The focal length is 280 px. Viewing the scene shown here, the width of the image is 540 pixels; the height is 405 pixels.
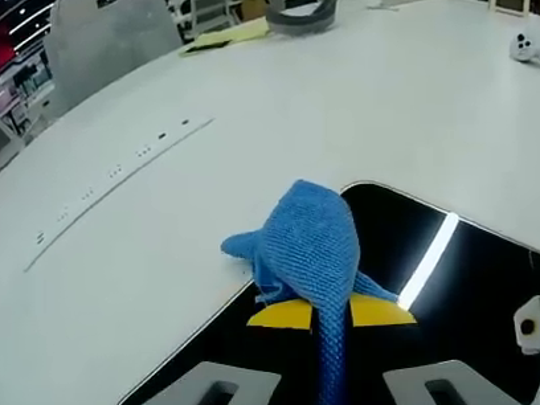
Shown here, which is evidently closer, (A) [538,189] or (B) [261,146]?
(A) [538,189]

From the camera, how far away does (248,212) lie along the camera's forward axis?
196 mm

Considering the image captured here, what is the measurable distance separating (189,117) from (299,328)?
31.3 cm

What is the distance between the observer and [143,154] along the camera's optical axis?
299mm

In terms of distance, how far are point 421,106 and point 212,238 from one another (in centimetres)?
22.9

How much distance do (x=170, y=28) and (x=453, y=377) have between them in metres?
1.041

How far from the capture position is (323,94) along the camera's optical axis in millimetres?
297

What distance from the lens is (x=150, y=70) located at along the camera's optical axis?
643 mm

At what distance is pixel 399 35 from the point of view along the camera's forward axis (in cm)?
43.7

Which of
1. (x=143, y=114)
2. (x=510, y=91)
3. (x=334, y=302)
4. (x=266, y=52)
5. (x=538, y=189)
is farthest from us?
(x=266, y=52)

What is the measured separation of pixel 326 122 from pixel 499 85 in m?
0.241

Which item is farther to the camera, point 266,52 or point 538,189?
point 266,52

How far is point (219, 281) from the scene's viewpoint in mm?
162

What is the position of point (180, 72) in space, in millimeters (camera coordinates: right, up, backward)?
(-202, 267, -530)

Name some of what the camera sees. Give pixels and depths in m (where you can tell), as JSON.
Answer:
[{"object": "dark rectangular mirror", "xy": [467, 274]}, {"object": "white power strip", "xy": [107, 184], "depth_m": 0.274}, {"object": "blue cleaning cloth", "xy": [309, 241], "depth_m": 0.118}]

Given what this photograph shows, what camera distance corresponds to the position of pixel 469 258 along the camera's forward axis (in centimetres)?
12.1

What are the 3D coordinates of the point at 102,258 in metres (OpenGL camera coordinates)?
(-0.141, -0.049, -0.199)

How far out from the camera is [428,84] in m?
0.270
